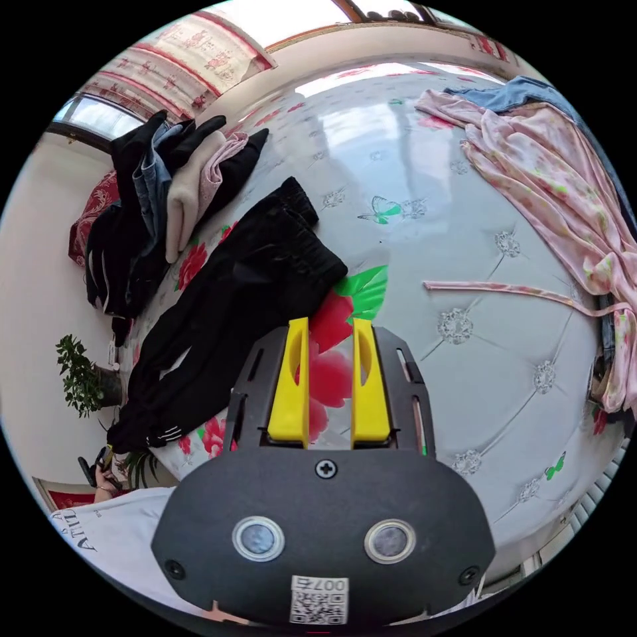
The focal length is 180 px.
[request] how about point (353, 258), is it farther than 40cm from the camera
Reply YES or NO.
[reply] NO
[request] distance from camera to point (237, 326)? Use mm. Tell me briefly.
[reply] Along the camera's viewing axis, point (237, 326) is 264mm out.
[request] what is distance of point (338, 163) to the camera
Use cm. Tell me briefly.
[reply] Point (338, 163) appears at a camera distance of 25.0cm.
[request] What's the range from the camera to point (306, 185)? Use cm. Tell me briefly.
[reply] The camera is separated from point (306, 185) by 26.8cm.
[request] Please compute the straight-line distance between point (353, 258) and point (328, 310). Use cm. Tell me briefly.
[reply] Point (353, 258) and point (328, 310) are 6.7cm apart.
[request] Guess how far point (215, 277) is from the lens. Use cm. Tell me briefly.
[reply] The distance between the lens and point (215, 277) is 30.6cm.
